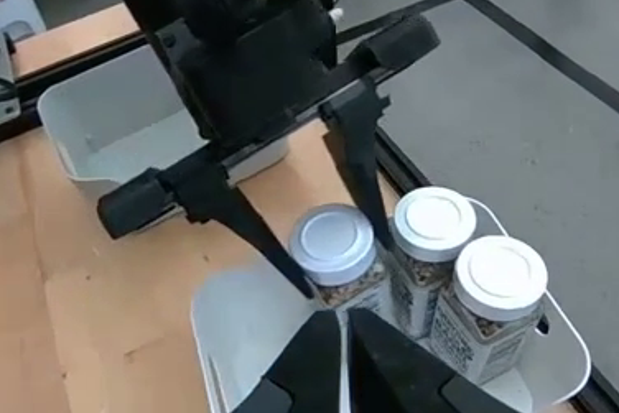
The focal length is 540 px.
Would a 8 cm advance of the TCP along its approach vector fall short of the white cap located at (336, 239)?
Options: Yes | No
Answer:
Yes
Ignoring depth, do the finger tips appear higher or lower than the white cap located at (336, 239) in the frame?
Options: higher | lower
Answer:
lower
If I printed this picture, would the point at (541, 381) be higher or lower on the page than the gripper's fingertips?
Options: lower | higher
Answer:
lower
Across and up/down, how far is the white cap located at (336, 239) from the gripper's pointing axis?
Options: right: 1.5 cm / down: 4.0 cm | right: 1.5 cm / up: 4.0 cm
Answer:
right: 1.5 cm / down: 4.0 cm
